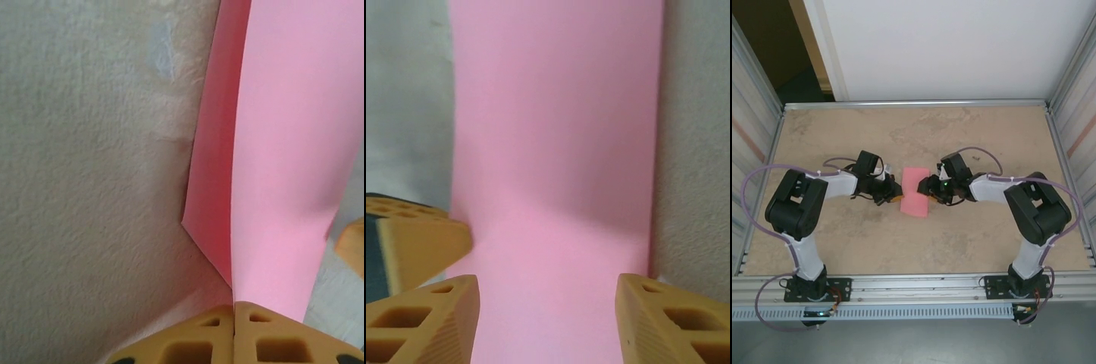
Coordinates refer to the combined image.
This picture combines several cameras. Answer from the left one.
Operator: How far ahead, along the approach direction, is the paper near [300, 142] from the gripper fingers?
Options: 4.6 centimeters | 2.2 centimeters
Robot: 4.6 centimeters
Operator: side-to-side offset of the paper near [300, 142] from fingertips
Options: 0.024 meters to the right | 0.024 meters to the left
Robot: 0.024 meters to the right
